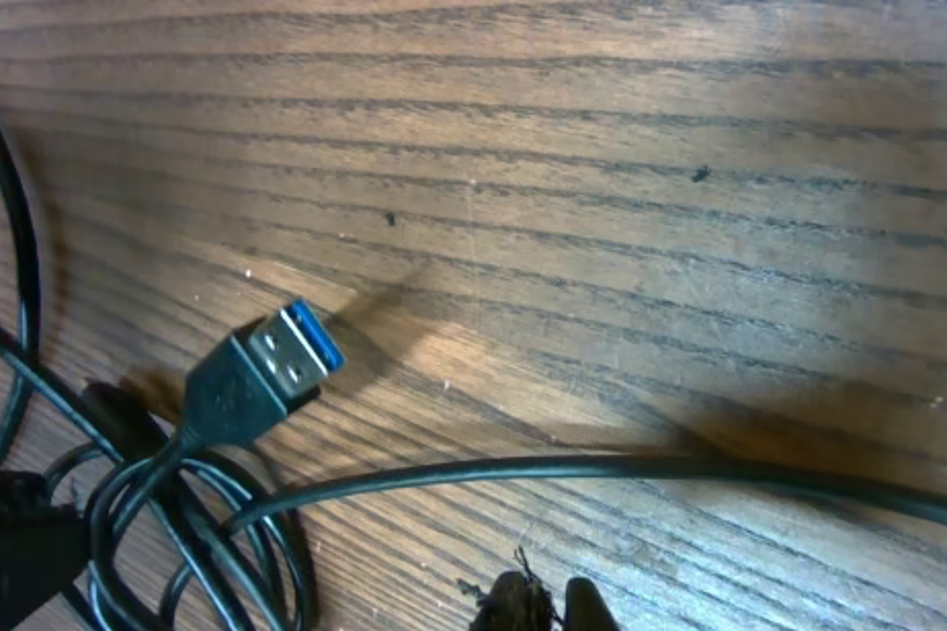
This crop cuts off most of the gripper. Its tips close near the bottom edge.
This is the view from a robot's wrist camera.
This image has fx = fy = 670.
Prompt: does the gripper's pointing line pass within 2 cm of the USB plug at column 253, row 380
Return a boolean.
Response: false

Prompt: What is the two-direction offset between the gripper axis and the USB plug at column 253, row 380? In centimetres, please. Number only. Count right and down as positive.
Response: (-4.9, -2.5)

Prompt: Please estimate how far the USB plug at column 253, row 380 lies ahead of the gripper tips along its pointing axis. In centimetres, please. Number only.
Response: 2.2

